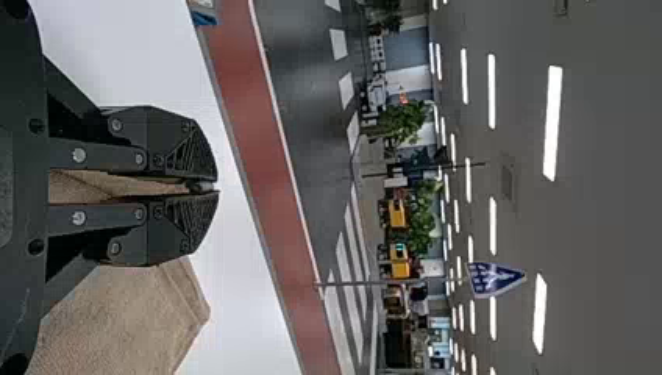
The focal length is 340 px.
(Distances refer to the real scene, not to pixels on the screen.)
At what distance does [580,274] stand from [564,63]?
2.14 metres

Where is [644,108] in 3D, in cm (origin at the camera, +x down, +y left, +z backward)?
(-53.5, -215.9, -231.2)

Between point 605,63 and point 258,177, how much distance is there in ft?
9.52

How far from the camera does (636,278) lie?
258.2cm

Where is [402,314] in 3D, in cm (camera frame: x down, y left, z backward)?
(312.5, -171.9, -818.2)

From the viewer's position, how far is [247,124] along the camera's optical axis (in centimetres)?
249.5

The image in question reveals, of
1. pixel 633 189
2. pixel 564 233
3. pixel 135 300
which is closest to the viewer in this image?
pixel 135 300

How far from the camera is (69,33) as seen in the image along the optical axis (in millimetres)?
281

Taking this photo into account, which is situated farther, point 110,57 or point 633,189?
point 633,189

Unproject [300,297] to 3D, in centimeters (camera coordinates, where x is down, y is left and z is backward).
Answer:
(107.1, 29.4, -324.3)

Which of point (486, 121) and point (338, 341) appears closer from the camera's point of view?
point (338, 341)

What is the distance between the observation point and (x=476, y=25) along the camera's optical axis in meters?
6.52

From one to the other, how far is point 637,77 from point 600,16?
685mm

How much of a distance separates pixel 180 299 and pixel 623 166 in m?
3.30

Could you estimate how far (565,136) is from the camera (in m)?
3.44

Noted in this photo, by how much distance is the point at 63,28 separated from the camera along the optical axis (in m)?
0.28

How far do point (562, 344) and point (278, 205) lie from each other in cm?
378.8

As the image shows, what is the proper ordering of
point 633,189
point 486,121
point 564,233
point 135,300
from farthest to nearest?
point 486,121 → point 564,233 → point 633,189 → point 135,300

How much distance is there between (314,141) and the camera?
434.9cm

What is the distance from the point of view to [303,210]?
3.59 meters

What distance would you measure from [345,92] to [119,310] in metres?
7.18

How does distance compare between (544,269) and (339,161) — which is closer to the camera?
(544,269)

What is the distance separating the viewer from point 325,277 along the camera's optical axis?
411.5 cm
